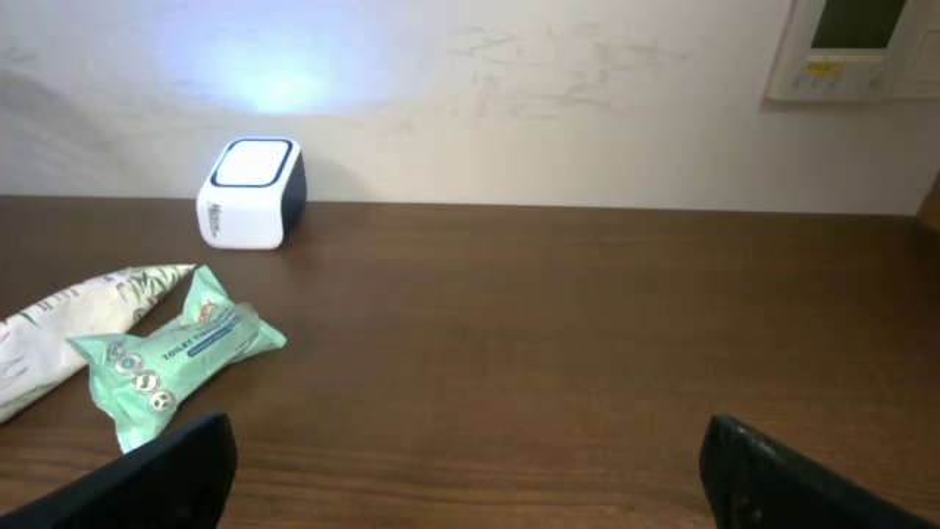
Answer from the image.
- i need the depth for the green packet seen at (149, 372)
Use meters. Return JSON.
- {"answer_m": 0.291}
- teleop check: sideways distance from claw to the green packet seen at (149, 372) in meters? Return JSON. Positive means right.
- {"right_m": -0.196}
